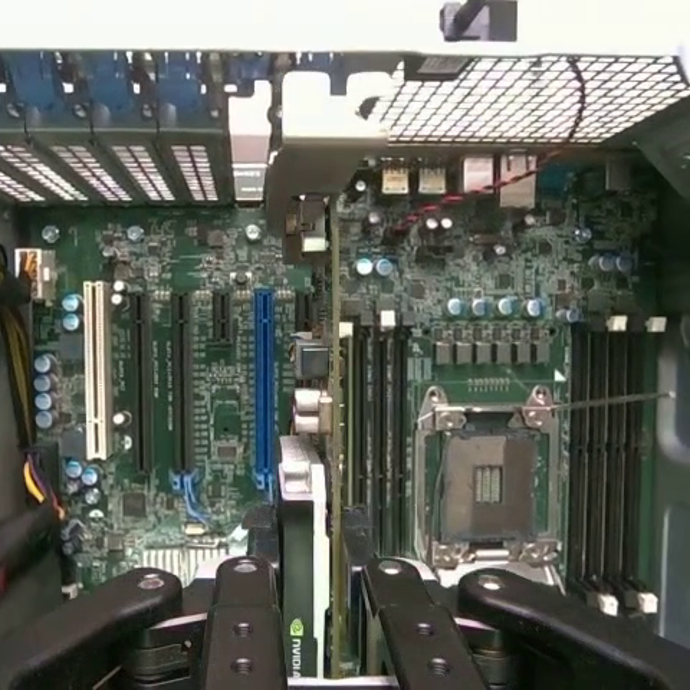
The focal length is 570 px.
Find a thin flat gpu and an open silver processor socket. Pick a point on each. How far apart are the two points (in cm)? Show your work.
Thin flat gpu: at (302, 575), depth ≈ 13.1 cm
Open silver processor socket: at (489, 480), depth ≈ 29.3 cm
Difference in the image plane ≈ 10.6 cm
Depth difference = 29.3 - 13.1 = 16.2 cm
Distance = √(difference in the image plane² + depth difference²) = √(10.6² + 16.2²) = 19.4 cm
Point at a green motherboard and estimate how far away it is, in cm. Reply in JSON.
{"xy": [204, 430], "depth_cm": 28.6}
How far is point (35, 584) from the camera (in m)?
0.241
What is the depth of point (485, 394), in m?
0.291
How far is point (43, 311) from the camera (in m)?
0.281
